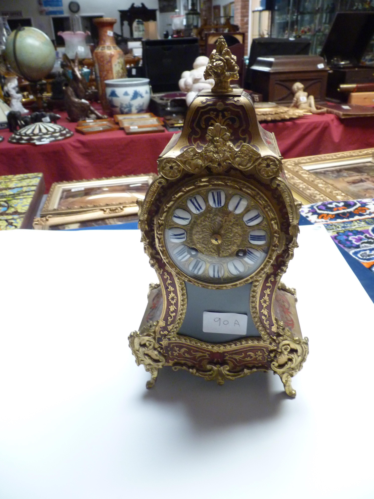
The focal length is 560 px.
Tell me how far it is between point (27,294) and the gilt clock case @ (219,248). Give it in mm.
313
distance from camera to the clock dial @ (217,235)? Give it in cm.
53.7
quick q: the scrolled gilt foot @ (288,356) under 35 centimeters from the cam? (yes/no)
No
